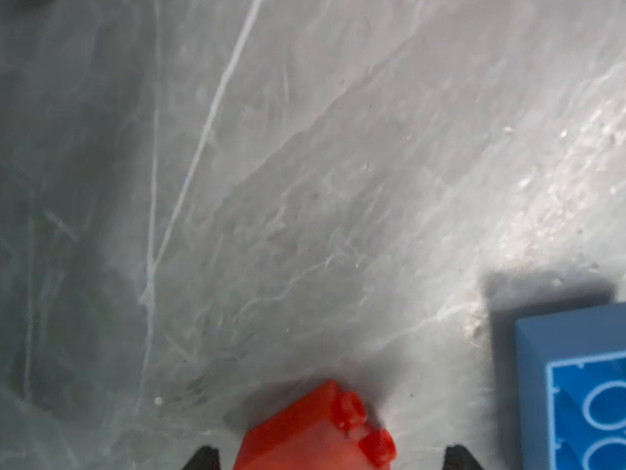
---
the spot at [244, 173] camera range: 10.3 cm
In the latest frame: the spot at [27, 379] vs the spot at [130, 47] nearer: the spot at [130, 47]
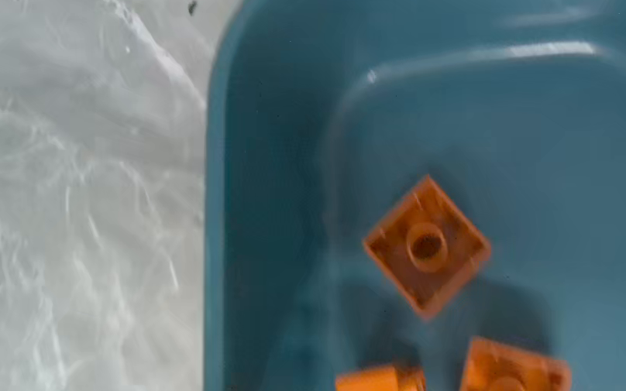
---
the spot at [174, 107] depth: 24.1 cm
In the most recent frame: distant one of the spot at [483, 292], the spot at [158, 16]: the spot at [158, 16]
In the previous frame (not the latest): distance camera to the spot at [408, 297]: 10.6 cm
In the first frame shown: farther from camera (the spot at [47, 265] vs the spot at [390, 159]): the spot at [47, 265]
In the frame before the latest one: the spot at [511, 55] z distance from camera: 8.6 cm
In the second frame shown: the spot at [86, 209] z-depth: 24.3 cm
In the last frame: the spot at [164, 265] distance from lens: 22.7 cm
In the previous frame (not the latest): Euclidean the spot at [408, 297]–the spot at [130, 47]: 9.4 cm
